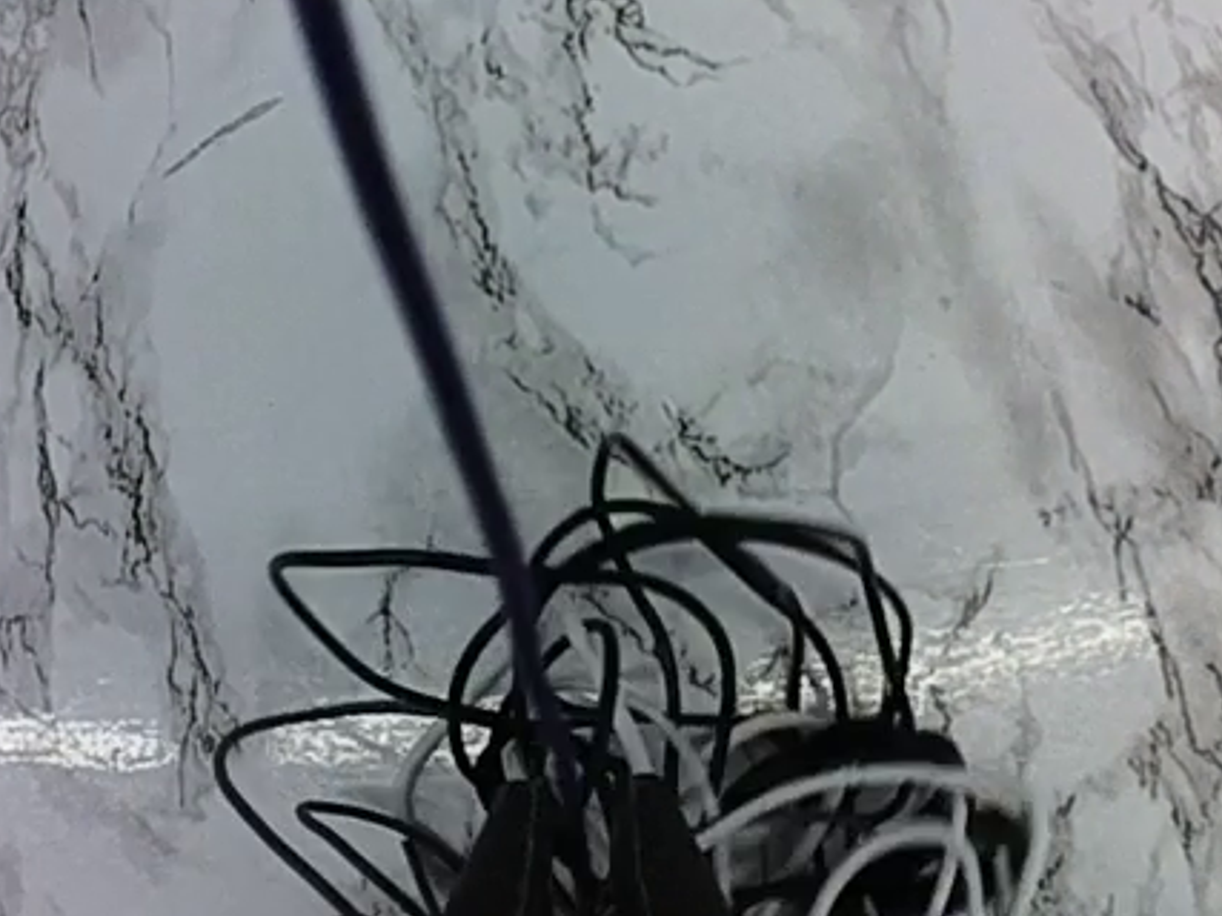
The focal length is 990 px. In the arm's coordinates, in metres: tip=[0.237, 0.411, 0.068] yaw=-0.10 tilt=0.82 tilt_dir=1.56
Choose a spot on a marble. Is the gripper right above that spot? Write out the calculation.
Marble: at (937, 84)
Spot straight below the gripper: (614, 776)
Error right in the image ≈ 0.065 m
Error up in the image ≈ 0.121 m
Image right, in the arm's axes = (cos(yaw), sin(yaw)) = (cos(-0.10), sin(-0.10)) = (0.995, -0.100)
Image up, in the arm's axes = (-sin(yaw), cos(yaw)) = (0.100, 0.995)
Move = error right × image right + error up × image up = 0.065 × (0.995, -0.100) + 0.121 × (0.100, 0.995) = (0.077, 0.114) m
New position = tip + move = (0.237, 0.411) + (0.077, 0.114) = (0.314, 0.525) m
Length of the move = √(0.077² + 0.114²) = 0.138 m
Lined up (within 0.02 m)? 0.138 ≥ 0.02, so no
